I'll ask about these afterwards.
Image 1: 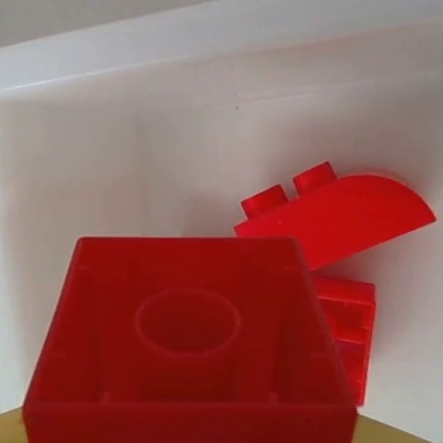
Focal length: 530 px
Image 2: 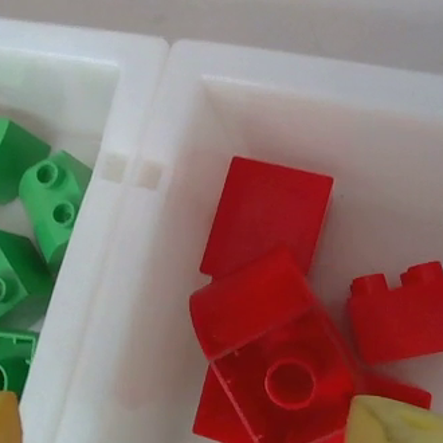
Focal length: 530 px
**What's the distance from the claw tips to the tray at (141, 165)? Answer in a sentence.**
Right now, the tray at (141, 165) is 6.0 cm from the gripper tips.

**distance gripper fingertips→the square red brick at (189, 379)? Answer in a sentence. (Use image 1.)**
From the end effector fingertips to the square red brick at (189, 379) it is 2.9 cm.

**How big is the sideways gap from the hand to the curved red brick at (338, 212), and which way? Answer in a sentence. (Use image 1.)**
The side offset from the fingertips to the curved red brick at (338, 212) works out to 3.8 cm right.

